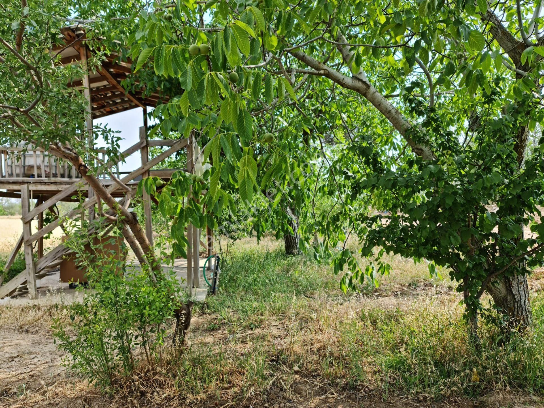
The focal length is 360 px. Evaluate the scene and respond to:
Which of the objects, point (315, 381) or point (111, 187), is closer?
point (315, 381)

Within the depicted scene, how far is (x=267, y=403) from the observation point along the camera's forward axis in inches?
126

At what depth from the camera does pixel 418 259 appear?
3.30 meters

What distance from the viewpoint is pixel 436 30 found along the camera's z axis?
84.7 inches

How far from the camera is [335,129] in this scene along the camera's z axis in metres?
4.45

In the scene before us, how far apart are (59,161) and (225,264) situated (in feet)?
19.2

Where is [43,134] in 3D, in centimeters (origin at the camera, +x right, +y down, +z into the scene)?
(-175, -53, 276)

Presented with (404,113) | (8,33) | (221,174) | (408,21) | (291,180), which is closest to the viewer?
(221,174)

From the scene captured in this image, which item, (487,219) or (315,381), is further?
(315,381)

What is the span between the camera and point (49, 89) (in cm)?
302

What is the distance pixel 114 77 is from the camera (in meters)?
8.30

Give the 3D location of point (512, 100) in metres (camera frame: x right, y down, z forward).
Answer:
(2.16, -0.93, 3.24)

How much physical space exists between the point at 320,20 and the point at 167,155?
480 centimetres

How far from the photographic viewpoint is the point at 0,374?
13.0 feet

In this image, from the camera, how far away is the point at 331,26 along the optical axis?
2.39 m

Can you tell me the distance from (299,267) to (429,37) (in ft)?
23.4

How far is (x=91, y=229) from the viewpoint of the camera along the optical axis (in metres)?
7.05

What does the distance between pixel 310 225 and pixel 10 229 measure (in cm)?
2984

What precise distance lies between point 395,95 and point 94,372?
4.11 metres

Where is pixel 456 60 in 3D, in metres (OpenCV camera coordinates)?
(1.49, -1.15, 2.90)

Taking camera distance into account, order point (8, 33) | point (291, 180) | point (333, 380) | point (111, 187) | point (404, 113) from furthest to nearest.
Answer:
1. point (111, 187)
2. point (404, 113)
3. point (333, 380)
4. point (8, 33)
5. point (291, 180)

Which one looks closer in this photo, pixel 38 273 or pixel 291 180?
pixel 291 180

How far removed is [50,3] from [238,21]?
2447mm
